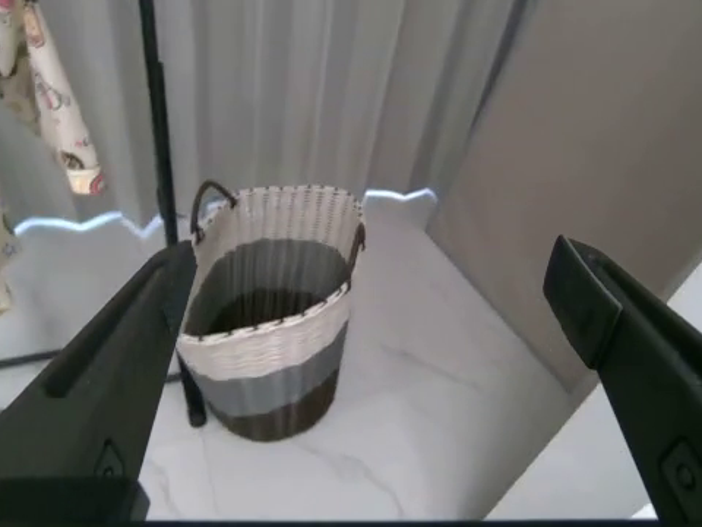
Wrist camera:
Which object lies further away from the lens, the surface at (597, 223) or the surface at (438, 85)? surface at (438, 85)
Okay, how far behind the surface at (250, 395) does the surface at (27, 229) sit, in metres? Number only. 0.55
What's the 3D distance the surface at (250, 395) to the surface at (120, 275), in metres? Number only. 0.73
Work out whether the surface at (120, 275) or the surface at (676, 229) is the more distant one. surface at (120, 275)
Give me the range from the camera to the surface at (288, 289). Answer in metres. Number only. 1.25
For the log: distance between the surface at (676, 229) and the surface at (288, 289), in metres? Number only. 0.93
What is the direct line distance between the surface at (438, 85) and the surface at (597, 223), in metres? Number only. 0.78
